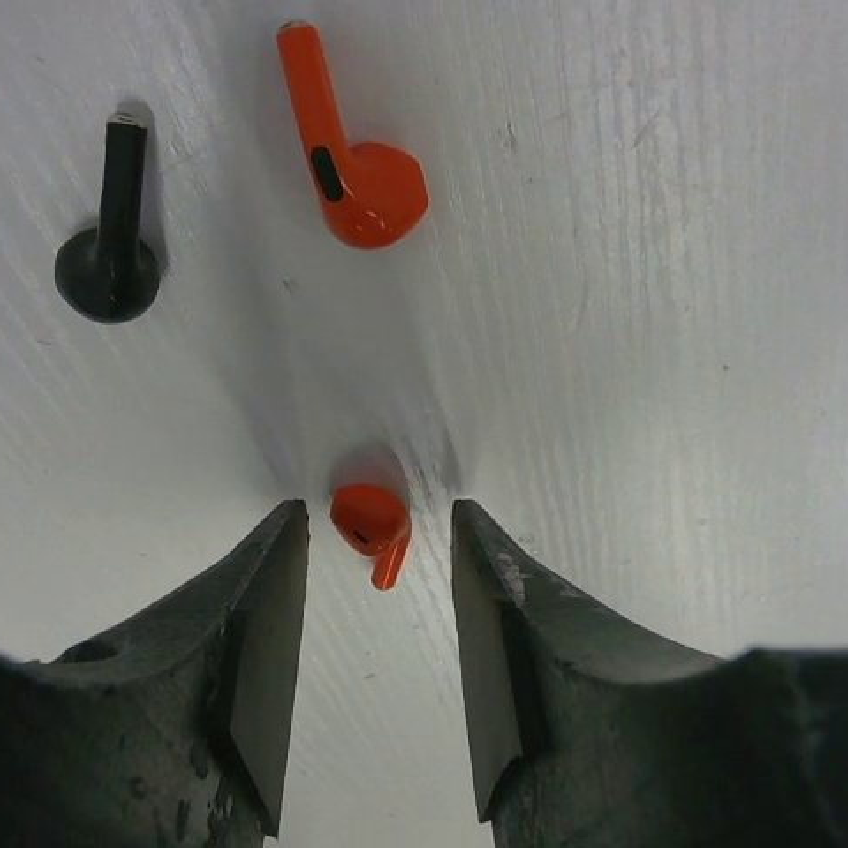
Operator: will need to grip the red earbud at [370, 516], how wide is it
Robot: roughly 0.6 in
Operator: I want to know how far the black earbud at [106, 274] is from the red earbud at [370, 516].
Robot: roughly 2.8 in
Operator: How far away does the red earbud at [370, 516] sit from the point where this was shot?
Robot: roughly 5.8 in
